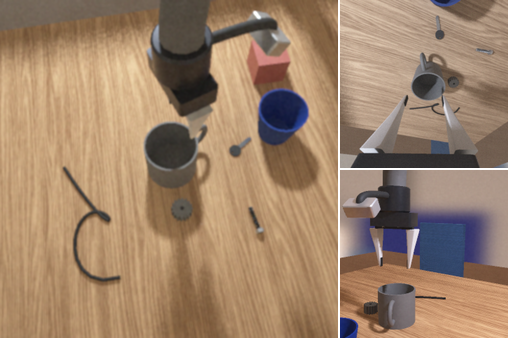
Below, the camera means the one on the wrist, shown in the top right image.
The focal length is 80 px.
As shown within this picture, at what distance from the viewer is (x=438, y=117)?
0.41m

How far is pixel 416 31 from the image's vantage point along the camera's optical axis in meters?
0.22

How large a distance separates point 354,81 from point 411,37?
266 millimetres

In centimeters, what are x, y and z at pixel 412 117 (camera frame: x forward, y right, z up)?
(42.3, -5.3, -17.0)

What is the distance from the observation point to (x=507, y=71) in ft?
0.84

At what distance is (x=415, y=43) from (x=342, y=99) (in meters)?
0.40

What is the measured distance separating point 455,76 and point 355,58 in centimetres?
32.6

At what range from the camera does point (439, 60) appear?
254mm

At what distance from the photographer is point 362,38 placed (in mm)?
239

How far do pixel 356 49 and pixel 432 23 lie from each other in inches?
9.14

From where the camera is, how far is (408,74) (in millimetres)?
290

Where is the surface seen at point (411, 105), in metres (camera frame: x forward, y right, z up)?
(0.374, -0.050, -0.095)

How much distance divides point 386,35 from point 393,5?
0.07m

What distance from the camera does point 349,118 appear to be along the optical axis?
18.05 inches

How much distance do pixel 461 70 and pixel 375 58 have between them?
27.7 centimetres

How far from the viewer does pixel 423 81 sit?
29.5 centimetres

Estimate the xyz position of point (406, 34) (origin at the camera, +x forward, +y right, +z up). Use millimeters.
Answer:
(223, -44, 133)

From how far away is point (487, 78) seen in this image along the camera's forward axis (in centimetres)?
27.5
